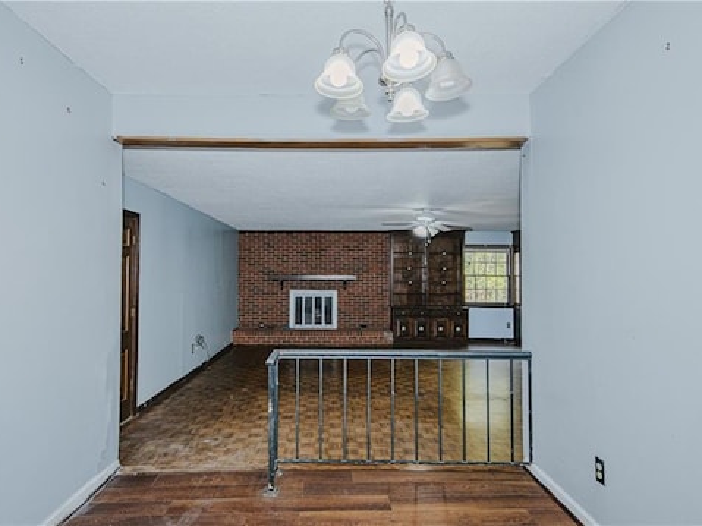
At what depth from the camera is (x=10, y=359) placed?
6.05ft

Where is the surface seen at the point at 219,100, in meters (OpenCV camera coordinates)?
(-0.77, -0.95, 2.71)

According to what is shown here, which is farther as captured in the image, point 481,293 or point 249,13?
point 481,293

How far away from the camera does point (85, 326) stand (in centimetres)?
241

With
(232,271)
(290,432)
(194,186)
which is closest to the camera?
(290,432)

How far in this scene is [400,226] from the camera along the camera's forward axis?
7.86 metres

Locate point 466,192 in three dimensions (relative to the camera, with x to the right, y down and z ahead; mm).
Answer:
(1183, -724, 4885)

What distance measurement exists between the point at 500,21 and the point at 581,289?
1.24 metres

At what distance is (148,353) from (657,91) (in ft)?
13.8

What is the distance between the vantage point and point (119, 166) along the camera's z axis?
278 cm

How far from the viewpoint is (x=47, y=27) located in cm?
195

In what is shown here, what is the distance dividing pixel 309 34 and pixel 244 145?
3.02ft

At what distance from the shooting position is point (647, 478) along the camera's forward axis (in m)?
1.79

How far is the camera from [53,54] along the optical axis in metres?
2.12

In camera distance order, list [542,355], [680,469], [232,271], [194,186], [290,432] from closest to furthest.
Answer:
[680,469] < [542,355] < [290,432] < [194,186] < [232,271]

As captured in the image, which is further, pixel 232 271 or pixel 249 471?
pixel 232 271

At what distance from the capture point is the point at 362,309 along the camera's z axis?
8871mm

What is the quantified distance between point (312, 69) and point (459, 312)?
23.5ft

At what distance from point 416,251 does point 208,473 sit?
6.67 meters

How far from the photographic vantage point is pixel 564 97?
2.36m

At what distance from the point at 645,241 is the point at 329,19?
4.91 feet

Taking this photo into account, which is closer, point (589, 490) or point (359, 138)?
point (589, 490)

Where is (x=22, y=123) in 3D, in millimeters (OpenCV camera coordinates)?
(-1387, -588, 1916)
